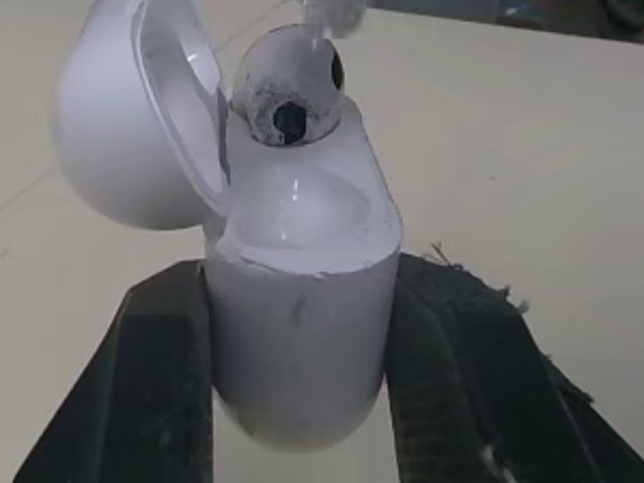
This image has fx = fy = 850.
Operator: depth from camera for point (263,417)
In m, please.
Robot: 0.089 metres
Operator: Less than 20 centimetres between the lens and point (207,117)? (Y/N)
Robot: Y
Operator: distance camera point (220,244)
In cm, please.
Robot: 8.2 centimetres
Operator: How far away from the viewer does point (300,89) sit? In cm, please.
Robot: 8.8 centimetres
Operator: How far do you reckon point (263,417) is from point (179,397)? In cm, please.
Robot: 2.2 centimetres
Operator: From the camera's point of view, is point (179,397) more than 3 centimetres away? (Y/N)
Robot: Y
